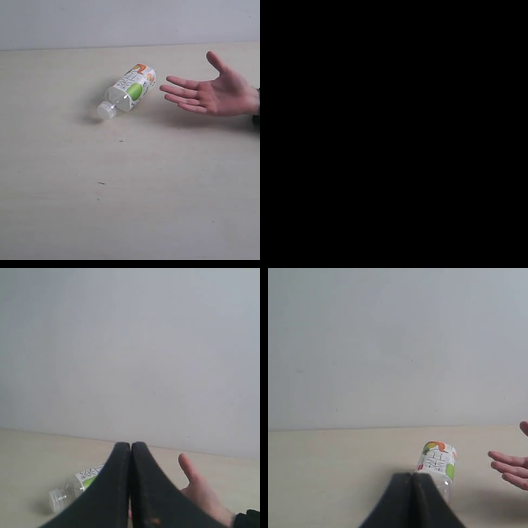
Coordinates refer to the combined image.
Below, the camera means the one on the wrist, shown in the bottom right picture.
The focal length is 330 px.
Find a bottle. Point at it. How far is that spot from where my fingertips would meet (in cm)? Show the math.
Where the fingertips would meet: pixel (416, 497), depth ≈ 12.0 cm
Bottle: pixel (438, 462), depth ≈ 51.9 cm
Forward = object depth − fingertip depth = 51.9 − 12.0 = 39.9 cm
Right of the fingertips ≈ 4.1 cm
Down from the fingertips ≈ 5.1 cm
Distance = √(forward² + right² + down²) = √(39.9² + 4.1² + 5.1²) = 40.4 cm
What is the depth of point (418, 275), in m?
0.638
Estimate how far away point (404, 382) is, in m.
0.728
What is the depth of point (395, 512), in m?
0.087
